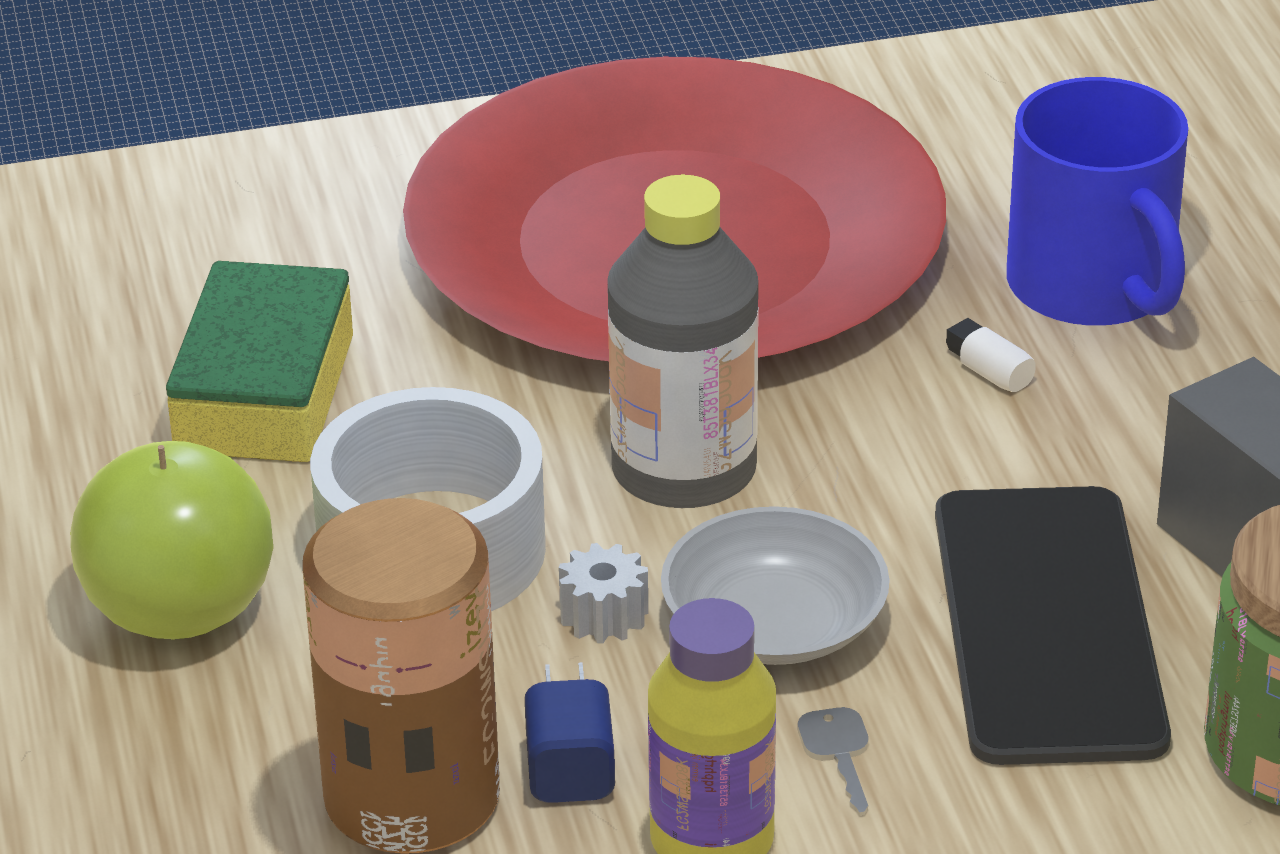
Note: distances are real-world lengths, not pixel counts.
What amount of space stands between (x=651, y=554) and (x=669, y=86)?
323 mm

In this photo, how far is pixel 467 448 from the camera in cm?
149.1

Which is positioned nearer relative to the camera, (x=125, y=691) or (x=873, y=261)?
(x=125, y=691)

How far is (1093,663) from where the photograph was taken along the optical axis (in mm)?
1407

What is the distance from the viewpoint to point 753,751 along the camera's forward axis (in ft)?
4.26

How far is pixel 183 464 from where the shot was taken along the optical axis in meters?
1.41

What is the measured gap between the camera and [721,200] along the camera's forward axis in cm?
166.6

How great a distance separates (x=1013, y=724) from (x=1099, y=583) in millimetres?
91

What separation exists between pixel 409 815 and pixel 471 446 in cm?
21.3

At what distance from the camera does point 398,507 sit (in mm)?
1308

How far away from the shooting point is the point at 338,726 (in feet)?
4.29

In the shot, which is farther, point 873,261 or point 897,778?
point 873,261

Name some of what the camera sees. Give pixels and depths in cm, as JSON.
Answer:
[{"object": "phone", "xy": [1049, 627], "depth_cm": 142.4}, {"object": "plug", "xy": [569, 740], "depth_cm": 134.2}]

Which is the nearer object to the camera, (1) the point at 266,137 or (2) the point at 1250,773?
(2) the point at 1250,773

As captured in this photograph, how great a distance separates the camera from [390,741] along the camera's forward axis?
4.269 feet

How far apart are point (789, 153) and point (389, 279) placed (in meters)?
0.20

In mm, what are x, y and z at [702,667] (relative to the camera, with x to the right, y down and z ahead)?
(22, 85, 1278)

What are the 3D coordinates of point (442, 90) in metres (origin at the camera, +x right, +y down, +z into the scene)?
(-0.164, -0.279, 3.015)
